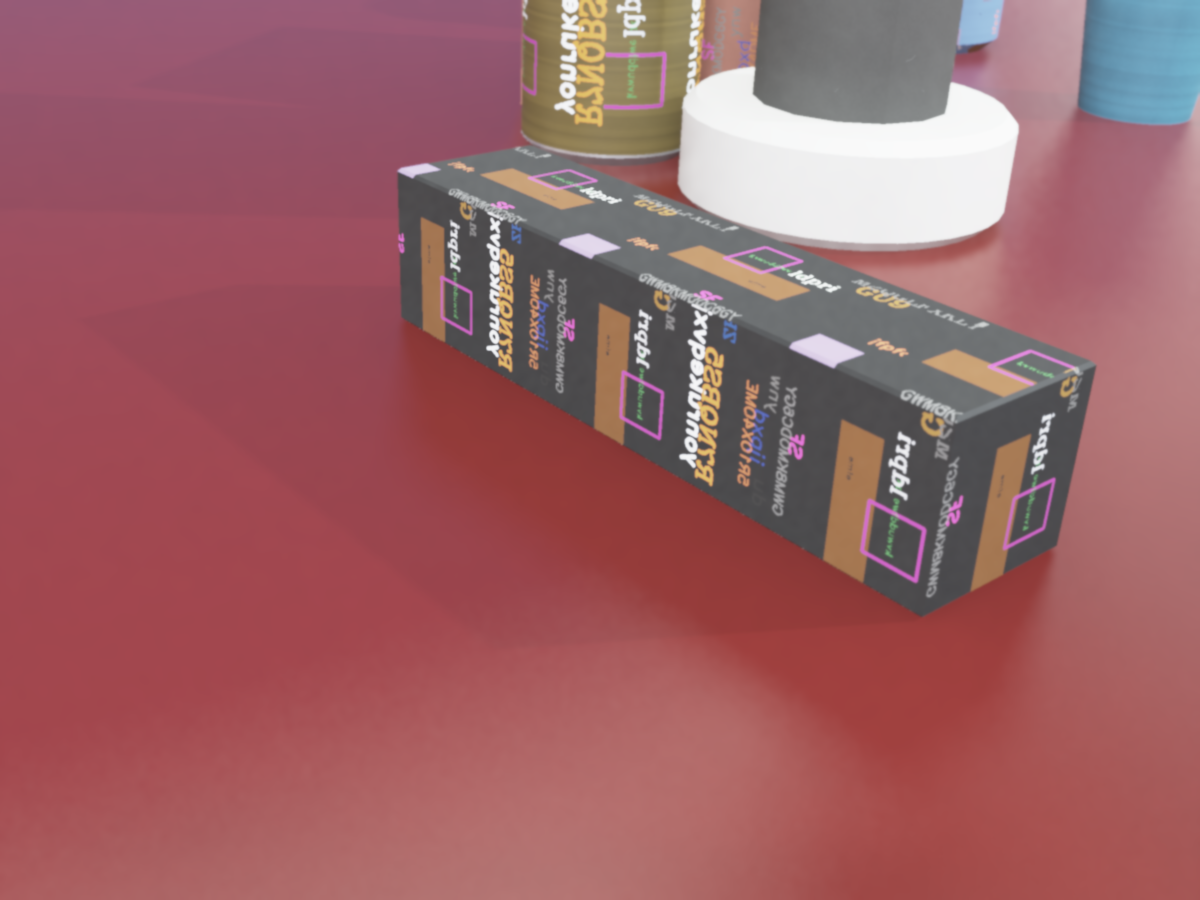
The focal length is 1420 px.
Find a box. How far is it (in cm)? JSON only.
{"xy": [753, 368], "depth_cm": 27.9}
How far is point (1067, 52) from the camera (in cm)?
73.4
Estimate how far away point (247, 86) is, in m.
0.600
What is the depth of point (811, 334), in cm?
27.4
